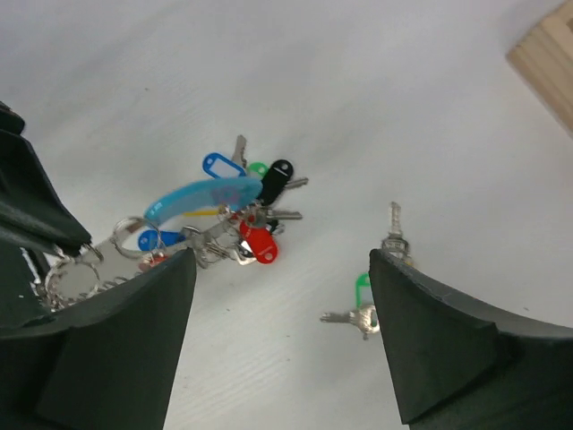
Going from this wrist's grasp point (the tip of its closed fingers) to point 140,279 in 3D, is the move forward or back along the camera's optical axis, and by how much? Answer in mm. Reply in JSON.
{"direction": "back", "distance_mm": 43}

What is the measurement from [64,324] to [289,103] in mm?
299

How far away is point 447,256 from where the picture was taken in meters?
0.307

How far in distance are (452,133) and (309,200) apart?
0.144 m

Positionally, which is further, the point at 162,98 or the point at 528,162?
the point at 162,98

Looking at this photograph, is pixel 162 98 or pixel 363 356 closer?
pixel 363 356

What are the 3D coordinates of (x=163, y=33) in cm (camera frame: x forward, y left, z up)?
(35.6, 12.6, 18.7)

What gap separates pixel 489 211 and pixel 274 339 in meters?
0.222

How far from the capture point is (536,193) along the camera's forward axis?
30.4cm

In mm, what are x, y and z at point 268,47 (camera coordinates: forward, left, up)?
(343, 18, 167)

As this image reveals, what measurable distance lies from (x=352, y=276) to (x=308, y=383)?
103 millimetres

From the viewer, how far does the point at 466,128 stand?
0.316 meters

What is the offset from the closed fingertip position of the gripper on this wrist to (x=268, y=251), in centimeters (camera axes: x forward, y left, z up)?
(16.8, 1.5, -1.5)

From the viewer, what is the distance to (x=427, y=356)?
0.300 ft

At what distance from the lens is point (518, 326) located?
7.0cm

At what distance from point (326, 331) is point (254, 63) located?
264 mm

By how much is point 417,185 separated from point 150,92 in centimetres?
27.6

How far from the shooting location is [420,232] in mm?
311

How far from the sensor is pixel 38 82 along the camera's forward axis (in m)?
0.365

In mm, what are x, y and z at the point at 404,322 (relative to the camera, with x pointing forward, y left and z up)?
(109, -37, -33)

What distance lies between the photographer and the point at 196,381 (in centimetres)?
31.8

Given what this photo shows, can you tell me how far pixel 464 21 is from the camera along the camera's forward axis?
0.326m

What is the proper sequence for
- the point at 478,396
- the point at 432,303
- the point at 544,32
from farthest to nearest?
the point at 544,32, the point at 432,303, the point at 478,396

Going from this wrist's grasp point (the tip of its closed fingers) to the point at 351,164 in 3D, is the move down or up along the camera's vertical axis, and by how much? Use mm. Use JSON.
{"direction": "up", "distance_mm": 65}

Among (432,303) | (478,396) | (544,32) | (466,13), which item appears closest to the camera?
(478,396)

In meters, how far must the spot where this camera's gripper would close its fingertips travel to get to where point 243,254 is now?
0.180

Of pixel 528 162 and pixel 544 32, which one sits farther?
pixel 528 162
